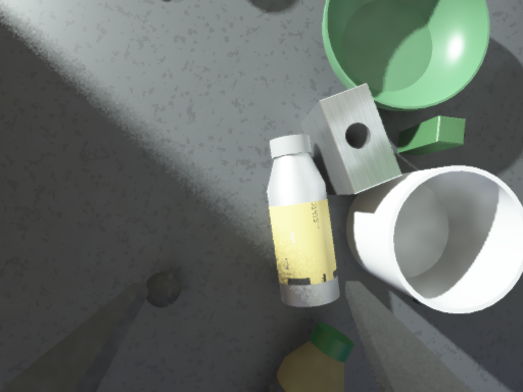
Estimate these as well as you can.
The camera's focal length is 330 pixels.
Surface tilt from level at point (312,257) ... 2 degrees
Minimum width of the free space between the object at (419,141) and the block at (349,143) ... 0.034 meters
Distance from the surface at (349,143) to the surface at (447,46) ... 0.117 meters
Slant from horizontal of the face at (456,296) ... 90 degrees
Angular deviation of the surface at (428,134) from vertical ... 0 degrees
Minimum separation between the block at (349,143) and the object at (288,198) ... 0.004 meters
